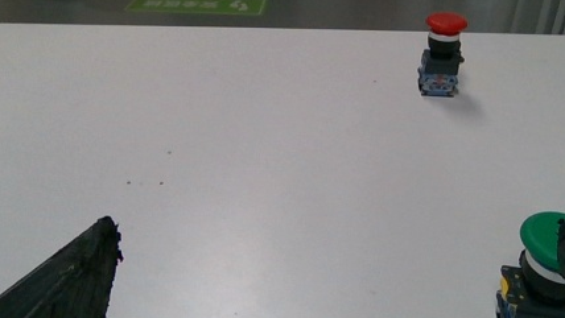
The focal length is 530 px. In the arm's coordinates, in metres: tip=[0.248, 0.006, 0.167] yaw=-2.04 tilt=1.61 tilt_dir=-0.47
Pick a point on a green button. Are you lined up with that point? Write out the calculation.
Green button: at (543, 289)
Spot straight below the gripper: below the picture
Gap right in the picture ≈ 0.109 m
Gap up in the picture ≈ 0.101 m
Picture right, in the arm's axes = (cos(yaw), sin(yaw)) = (cos(-2.04), sin(-2.04)) = (-0.452, -0.892)
Picture up, in the arm's axes = (-sin(yaw), cos(yaw)) = (0.892, -0.452)
Move = gap right × picture right + gap up × picture up = 0.109 × (-0.452, -0.892) + 0.101 × (0.892, -0.452) = (0.041, -0.143) m
Target = tip + move = (0.248, 0.006) + (0.041, -0.143) = (0.289, -0.137) m
Distance to move = √(0.041² + (-0.143)²) = 0.149 m
Lined up (within 0.02 m)? 0.149 ≥ 0.02, so no
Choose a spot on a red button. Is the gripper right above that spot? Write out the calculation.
Red button: at (442, 50)
Spot straight below the gripper: below the picture
Gap right in the picture ≈ 0.135 m
Gap up in the picture ≈ 0.384 m
Picture right, in the arm's axes = (cos(yaw), sin(yaw)) = (cos(-2.04), sin(-2.04)) = (-0.452, -0.892)
Picture up, in the arm's axes = (-sin(yaw), cos(yaw)) = (0.892, -0.452)
Move = gap right × picture right + gap up × picture up = 0.135 × (-0.452, -0.892) + 0.384 × (0.892, -0.452) = (0.282, -0.294) m
Target = tip + move = (0.248, 0.006) + (0.282, -0.294) = (0.530, -0.288) m
Distance to move = √(0.282² + (-0.294)²) = 0.407 m
Lined up (within 0.02 m)? 0.407 ≥ 0.02, so no
